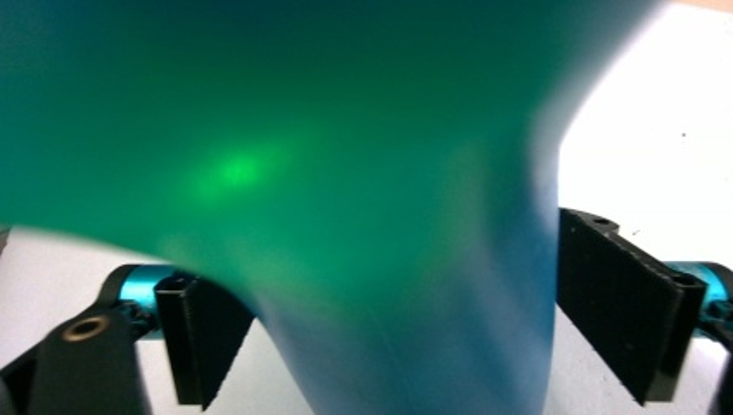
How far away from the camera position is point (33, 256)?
0.241 metres

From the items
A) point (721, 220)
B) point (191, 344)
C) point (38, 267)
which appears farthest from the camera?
point (38, 267)

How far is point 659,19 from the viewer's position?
0.870ft

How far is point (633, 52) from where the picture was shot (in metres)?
0.245

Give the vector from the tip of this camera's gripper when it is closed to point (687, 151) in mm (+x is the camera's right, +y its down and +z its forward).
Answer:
(147, -34, 68)

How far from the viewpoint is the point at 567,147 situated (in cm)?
19.9

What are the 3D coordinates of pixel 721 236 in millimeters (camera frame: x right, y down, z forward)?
(142, 12, 149)

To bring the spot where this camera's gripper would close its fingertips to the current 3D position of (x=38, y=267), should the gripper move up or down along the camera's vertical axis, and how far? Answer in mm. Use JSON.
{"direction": "down", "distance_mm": 31}

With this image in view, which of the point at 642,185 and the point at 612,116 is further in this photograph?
the point at 612,116

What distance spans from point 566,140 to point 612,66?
0.272 feet

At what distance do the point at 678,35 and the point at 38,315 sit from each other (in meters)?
0.424

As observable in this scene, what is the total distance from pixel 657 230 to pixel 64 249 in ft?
1.070

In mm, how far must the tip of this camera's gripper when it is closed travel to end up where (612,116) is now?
171

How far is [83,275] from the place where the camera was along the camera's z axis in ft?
0.715

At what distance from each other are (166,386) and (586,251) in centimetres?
16.7

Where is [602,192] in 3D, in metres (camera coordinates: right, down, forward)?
(0.111, -0.007, 0.176)

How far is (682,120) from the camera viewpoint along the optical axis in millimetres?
195

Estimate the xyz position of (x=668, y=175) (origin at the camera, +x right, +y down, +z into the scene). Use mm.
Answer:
(141, -15, 174)

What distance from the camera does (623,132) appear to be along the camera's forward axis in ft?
0.652

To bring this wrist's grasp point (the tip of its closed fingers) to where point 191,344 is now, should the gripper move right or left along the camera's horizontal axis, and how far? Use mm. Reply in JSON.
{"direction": "left", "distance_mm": 41}

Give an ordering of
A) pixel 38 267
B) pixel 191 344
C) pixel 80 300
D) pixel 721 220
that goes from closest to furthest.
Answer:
pixel 191 344 < pixel 721 220 < pixel 80 300 < pixel 38 267

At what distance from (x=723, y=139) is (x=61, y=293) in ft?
1.171

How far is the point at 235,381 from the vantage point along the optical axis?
154mm

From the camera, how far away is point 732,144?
17.8 cm

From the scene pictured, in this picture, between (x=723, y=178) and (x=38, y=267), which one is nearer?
(x=723, y=178)

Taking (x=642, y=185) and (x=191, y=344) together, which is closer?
(x=191, y=344)

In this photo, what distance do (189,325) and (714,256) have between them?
0.183m
